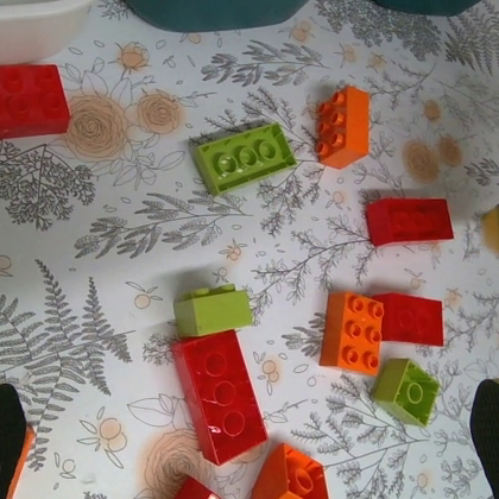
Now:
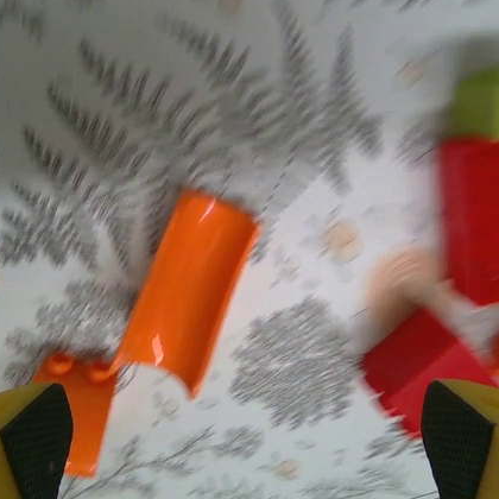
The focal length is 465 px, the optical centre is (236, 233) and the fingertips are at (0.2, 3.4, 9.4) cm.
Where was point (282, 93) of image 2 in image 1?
[47, 326]
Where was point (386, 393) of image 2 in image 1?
out of view
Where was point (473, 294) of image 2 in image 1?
[215, 455]
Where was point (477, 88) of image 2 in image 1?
[184, 303]
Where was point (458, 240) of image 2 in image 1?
[199, 415]
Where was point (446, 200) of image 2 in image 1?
[184, 386]
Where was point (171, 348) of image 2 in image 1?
out of view
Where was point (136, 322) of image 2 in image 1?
out of view
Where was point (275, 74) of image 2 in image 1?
[40, 314]
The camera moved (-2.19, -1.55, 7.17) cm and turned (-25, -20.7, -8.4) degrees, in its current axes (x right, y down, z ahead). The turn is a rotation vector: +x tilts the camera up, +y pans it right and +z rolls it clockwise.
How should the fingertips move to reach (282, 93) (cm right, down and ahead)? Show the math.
Same point in image 1: (47, 326)
Lens distortion: small
Without the rotation = (47, 326) rotated by (25, 20.7, 8.4) degrees = (229, 104)
Disparity in x = 229 − 282 = -53 px
Pixels from centre = 229 − 236 = -7 px
Depth = (focal length × move right − pixels from centre × move ahead) ÷ disparity = (465 × (-2.19) − (-7) × 7.17) ÷ (-53) = (-1018.35 − (-50.19)) ÷ (-53) = -968.16 ÷ (-53) = 18.3 cm
Right of the camera = (x − centre x) × depth ÷ focal length = (282 − 236) × 18.3 ÷ 465 = 1.8 cm
Down from the camera = (y − centre y) × depth ÷ focal length = (93 − 233) × 18.3 ÷ 465 = -5.5 cm
Offset = (right, down, depth) − fingertips = (1.8, -5.5, 18.3) − (0.2, 3.4, 9.4) = (1.6, -8.9, 8.9) cm
Between the fingers? no
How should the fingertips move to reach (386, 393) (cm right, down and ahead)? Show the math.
Same point in image 1: out of view, so can't triangulate
Depth by eye ≈ 18.0 cm
Right of the camera = (x − centre x) × depth ÷ focal length = (386 − 236) × 18.0 ÷ 465 = 5.8 cm
Down from the camera = (y − centre y) × depth ÷ focal length = (393 − 233) × 18.0 ÷ 465 = 6.2 cm
Offset = (right, down, depth) − fingertips = (5.8, 6.2, 18.0) − (0.2, 3.4, 9.4) = (5.6, 2.8, 8.6) cm
Between the fingers? no
